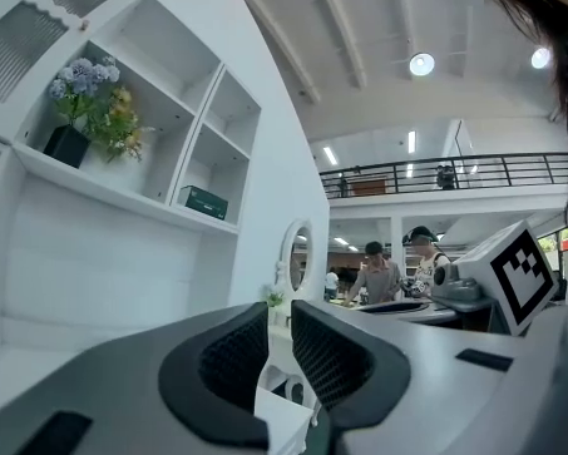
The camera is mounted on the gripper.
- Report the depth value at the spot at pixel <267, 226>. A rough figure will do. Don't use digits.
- one hundred twenty-five centimetres
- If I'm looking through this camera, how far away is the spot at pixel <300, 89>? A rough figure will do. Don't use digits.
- four hundred fifty-two centimetres
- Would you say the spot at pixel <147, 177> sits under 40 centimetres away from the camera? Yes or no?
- no
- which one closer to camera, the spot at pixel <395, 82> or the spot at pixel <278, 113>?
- the spot at pixel <278, 113>
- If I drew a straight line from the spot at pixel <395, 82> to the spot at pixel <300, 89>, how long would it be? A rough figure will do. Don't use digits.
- two hundred sixty-eight centimetres
